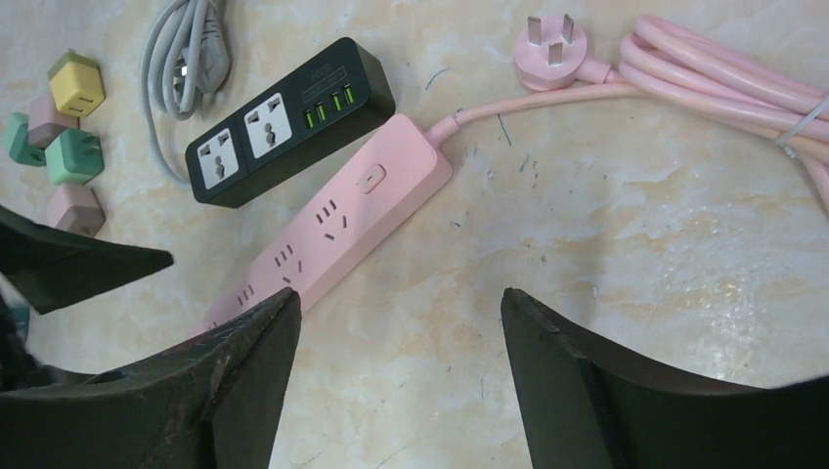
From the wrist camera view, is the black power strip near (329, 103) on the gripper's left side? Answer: yes
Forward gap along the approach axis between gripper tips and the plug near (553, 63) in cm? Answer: 12.5 cm or so.
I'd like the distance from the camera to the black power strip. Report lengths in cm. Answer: Its depth is about 25.7 cm.
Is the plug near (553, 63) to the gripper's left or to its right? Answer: Right, as far as I can tell.
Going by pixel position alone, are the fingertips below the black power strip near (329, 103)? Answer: Yes.
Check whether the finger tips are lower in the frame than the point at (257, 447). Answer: No.
